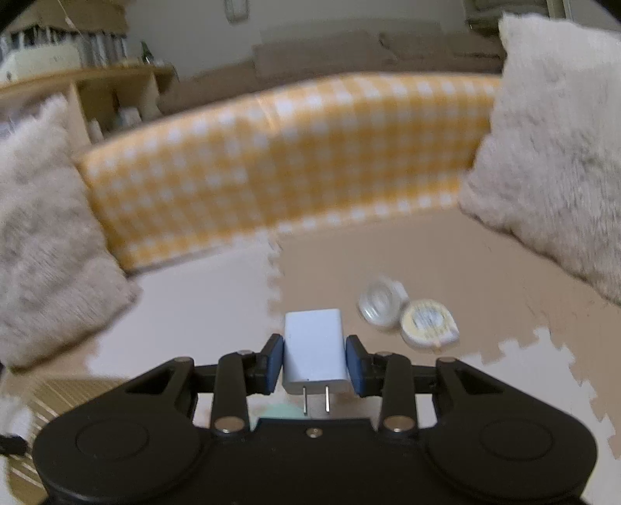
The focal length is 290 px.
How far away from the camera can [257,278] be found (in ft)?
1.275

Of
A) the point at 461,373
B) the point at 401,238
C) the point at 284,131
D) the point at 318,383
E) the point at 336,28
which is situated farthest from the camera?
the point at 336,28

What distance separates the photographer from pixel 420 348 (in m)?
0.252

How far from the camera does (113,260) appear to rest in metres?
0.371

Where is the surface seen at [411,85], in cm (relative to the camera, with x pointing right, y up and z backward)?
(13.0, 25.2, -32.5)

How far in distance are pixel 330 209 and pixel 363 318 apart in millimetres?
211

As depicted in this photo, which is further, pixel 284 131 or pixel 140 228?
pixel 140 228

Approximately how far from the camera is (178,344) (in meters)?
0.315

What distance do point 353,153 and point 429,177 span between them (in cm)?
14.1

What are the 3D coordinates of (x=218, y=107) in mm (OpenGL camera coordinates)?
(-137, 226, -342)

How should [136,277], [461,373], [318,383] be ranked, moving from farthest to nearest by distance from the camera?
1. [136,277]
2. [318,383]
3. [461,373]

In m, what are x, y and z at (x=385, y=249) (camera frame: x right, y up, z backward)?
(0.094, 0.028, -0.390)

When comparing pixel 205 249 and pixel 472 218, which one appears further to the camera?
pixel 205 249

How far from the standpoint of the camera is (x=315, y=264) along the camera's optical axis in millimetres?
389

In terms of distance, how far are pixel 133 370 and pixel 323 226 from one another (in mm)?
350

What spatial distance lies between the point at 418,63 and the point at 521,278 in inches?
55.33

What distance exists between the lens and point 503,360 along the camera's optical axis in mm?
223

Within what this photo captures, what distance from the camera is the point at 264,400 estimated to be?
0.244 meters

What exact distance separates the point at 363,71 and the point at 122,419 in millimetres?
1531

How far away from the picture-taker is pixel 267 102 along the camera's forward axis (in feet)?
1.092

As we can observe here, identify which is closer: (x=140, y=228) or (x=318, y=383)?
(x=318, y=383)

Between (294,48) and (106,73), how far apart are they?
97.9 centimetres

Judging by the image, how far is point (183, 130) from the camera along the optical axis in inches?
13.04
